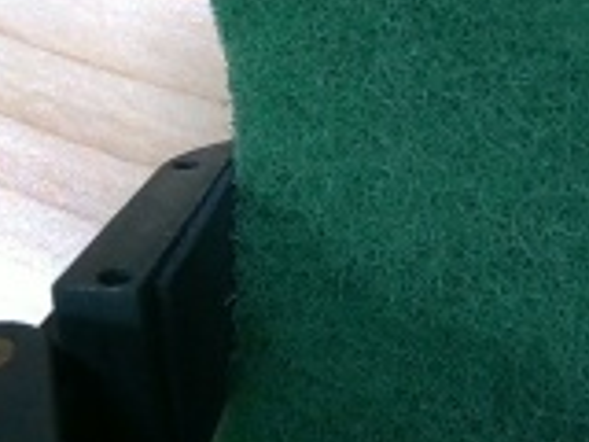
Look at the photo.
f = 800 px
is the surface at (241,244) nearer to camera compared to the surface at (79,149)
yes

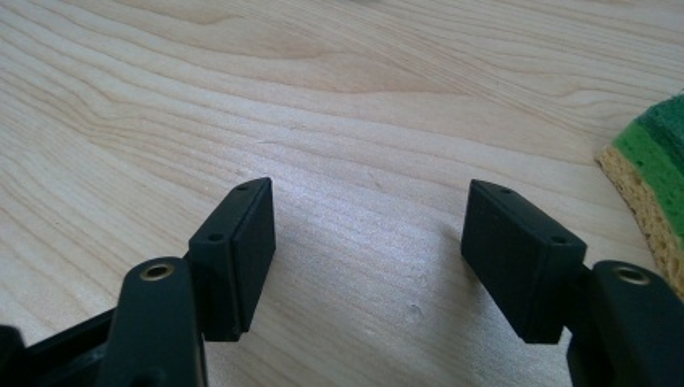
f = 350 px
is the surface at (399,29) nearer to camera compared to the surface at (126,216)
no

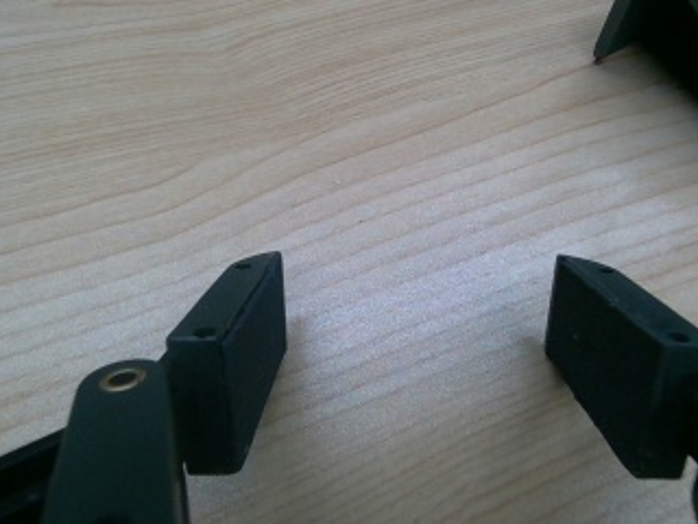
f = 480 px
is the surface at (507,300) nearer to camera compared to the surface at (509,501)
no

